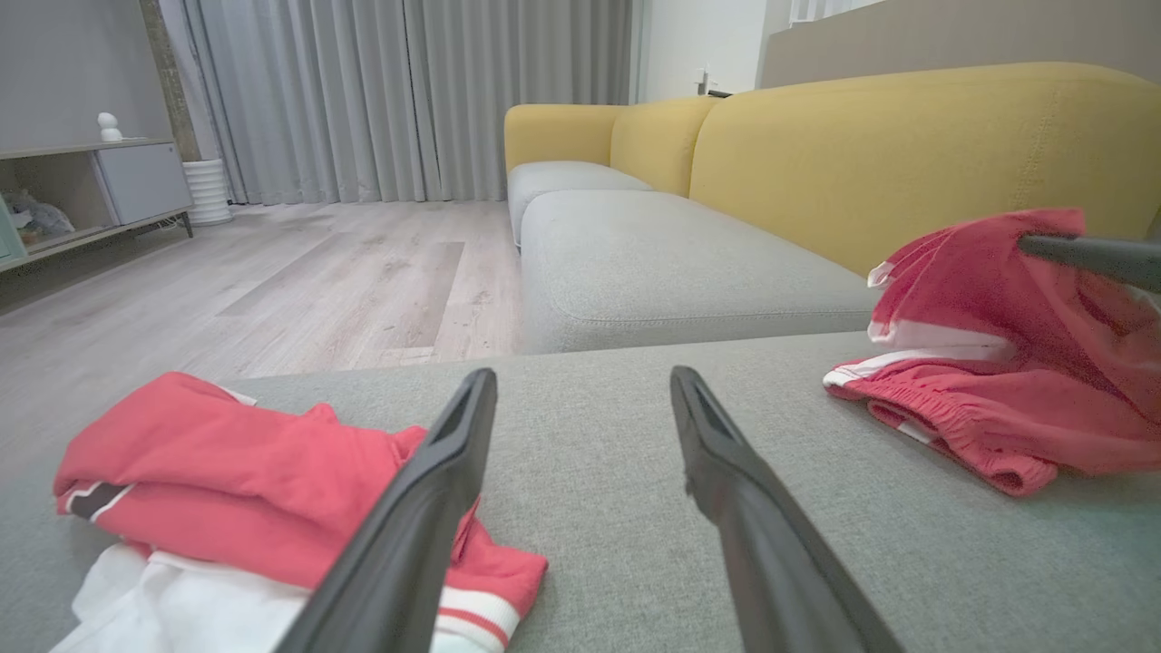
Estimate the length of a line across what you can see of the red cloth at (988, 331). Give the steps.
Real size ≈ 16.0 cm
Edges: (968, 223), (1020, 495)
Size in the image = √((1020 − 968)² + (495 − 223)²) = 277 px
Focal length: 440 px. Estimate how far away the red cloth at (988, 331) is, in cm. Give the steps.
Distance = focal length × real size / size in the image = 440 × 16.0 / 277 = 25.4 cm
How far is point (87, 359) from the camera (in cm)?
111.1
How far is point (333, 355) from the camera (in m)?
1.150
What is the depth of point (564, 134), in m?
2.552
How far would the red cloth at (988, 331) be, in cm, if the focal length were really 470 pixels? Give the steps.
Distance = focal length × real size / size in the image = 470 × 16.0 / 277 = 27.1 cm
